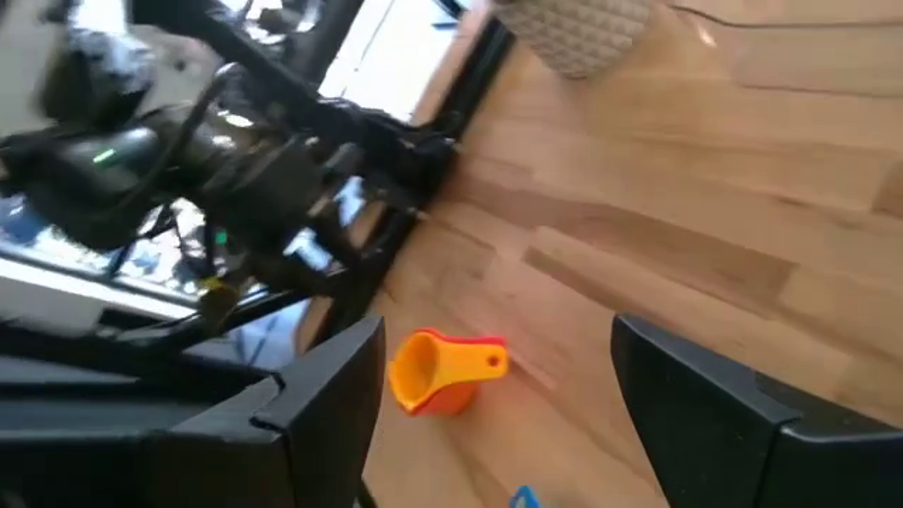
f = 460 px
how much up/down does the arm need to go, in the gripper's frame, to face the orange cup at (440, 366) straight on Answer: 18.8 cm down relative to the gripper axis.
Along the approach vector, what's the offset from the TCP to the orange cup at (440, 366)? Answer: Roughly 26.0 cm ahead of the tips.
How far laterally do the gripper fingers have to travel to be aligned with the orange cup at (440, 366)? Answer: Roughly 2.9 cm left for the orange cup at (440, 366).
